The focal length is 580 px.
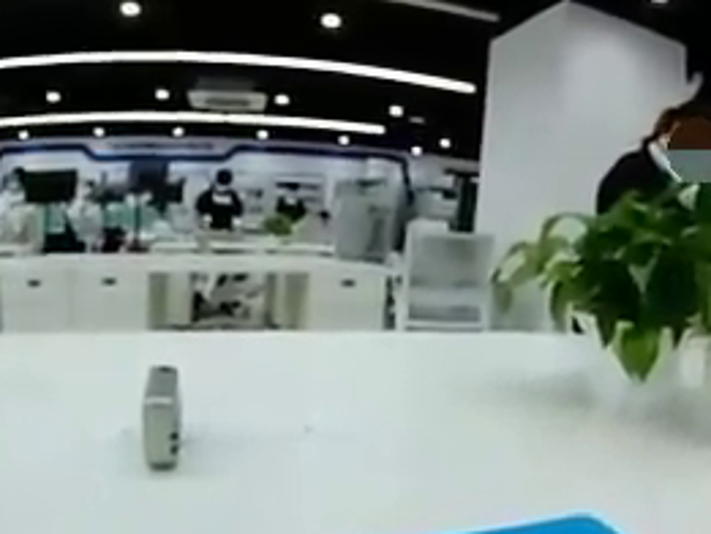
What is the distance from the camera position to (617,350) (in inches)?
27.04

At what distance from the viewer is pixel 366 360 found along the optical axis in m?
0.950

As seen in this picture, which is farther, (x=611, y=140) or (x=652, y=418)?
(x=611, y=140)

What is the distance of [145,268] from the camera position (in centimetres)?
261.1

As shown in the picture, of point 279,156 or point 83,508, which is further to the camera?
point 279,156

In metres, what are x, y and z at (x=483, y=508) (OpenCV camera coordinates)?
(0.104, 0.199, 0.438)

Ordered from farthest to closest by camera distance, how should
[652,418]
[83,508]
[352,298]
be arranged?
[352,298]
[652,418]
[83,508]

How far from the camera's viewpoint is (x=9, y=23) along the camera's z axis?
3782 millimetres

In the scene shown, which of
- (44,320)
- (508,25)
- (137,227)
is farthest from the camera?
(137,227)

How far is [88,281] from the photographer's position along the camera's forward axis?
249.8cm

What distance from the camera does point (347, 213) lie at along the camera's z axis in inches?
143.34

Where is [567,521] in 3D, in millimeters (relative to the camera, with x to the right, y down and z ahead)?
(131, 157, 314)

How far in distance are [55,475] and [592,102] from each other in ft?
11.167

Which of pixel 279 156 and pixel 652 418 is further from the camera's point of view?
pixel 279 156

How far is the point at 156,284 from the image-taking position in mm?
2820

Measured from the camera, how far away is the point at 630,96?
3.194 metres

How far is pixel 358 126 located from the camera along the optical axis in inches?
206.58

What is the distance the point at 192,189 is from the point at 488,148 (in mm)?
2812

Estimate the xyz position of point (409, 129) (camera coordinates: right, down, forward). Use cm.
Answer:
(48.1, -128.4, 522.6)

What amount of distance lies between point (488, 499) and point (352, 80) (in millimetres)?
5112

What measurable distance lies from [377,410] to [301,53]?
188.71 inches

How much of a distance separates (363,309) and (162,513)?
8.282ft

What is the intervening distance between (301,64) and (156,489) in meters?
5.016
